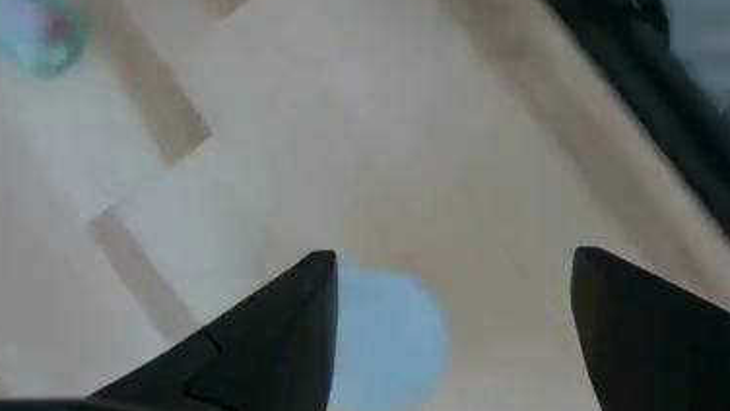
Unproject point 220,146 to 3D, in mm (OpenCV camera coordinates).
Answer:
(-40, -17, 178)

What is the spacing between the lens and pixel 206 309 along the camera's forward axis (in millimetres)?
177

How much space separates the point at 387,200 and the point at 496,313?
43 millimetres

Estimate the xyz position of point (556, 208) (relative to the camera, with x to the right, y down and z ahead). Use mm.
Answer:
(53, 1, 172)

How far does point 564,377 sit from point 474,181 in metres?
0.059

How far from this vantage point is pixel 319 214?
6.93 inches

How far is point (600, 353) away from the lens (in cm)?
9.3

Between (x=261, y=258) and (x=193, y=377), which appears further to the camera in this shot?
(x=261, y=258)

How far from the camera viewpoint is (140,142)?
0.588 feet

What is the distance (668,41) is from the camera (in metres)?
0.170

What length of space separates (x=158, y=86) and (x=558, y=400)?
14.1 cm

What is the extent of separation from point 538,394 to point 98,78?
151 millimetres

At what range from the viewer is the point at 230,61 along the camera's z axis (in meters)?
0.178

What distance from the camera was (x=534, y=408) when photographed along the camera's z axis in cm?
17.2

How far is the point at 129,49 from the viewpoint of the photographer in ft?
0.591

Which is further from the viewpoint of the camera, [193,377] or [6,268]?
[6,268]

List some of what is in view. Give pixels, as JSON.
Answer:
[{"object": "capped bottle", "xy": [391, 342]}]
